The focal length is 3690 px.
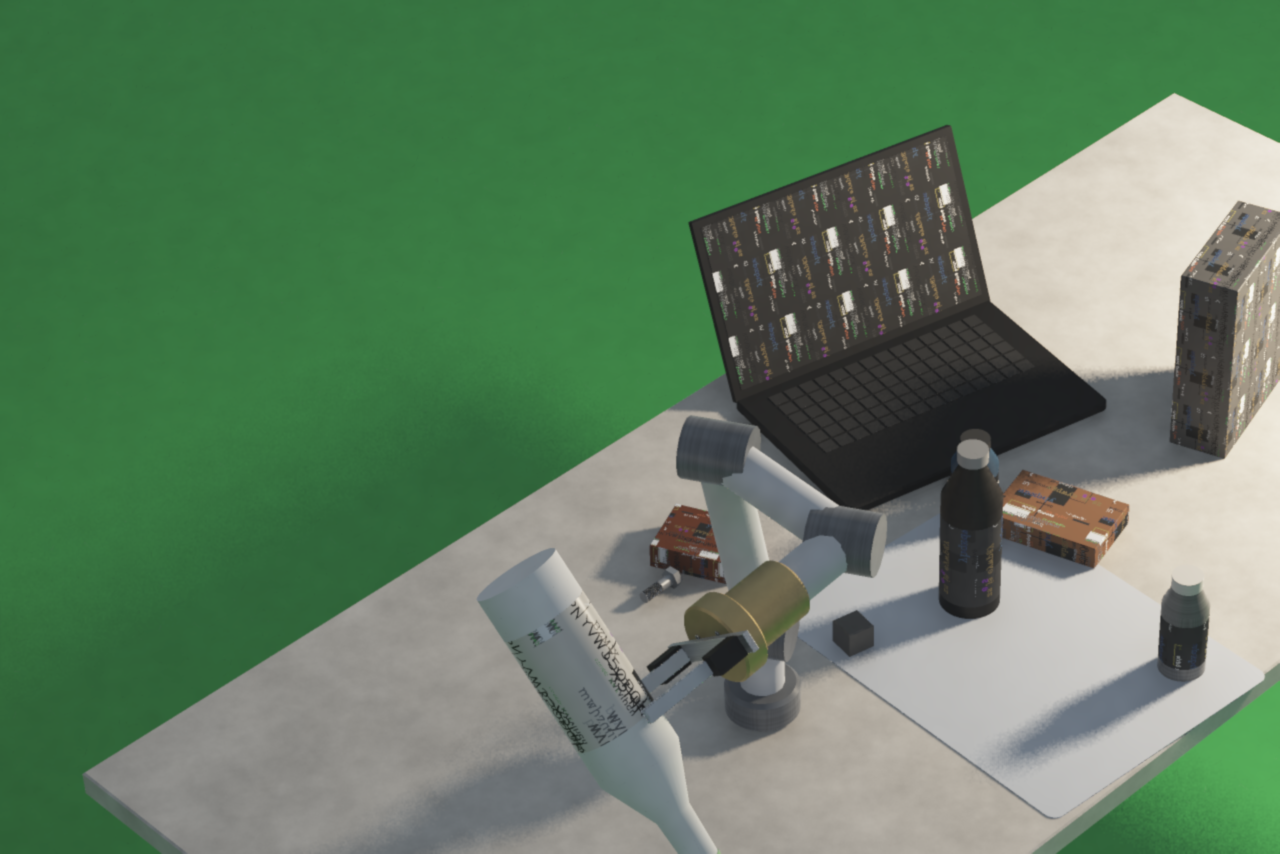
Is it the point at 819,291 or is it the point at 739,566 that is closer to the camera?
the point at 739,566

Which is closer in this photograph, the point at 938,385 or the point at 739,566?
the point at 739,566

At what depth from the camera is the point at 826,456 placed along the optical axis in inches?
148.73

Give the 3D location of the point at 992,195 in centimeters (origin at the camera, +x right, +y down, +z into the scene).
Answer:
(55.3, -36.3, 578.4)

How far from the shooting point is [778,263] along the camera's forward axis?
12.639ft

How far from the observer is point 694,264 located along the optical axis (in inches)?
223.11

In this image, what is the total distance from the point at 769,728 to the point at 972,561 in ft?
0.86

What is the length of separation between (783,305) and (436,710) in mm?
632

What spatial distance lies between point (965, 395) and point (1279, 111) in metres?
2.26

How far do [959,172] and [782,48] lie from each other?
2.24 meters

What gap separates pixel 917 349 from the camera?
3915 mm

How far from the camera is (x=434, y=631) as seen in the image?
3603 millimetres

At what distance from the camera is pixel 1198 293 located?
3.67m

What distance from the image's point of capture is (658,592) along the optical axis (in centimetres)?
362.4

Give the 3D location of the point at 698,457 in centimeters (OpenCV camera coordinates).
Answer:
(5.0, 2.6, 314.6)

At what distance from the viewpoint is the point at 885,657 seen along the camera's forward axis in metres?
3.55

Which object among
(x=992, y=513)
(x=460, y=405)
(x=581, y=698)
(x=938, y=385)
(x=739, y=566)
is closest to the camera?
(x=581, y=698)
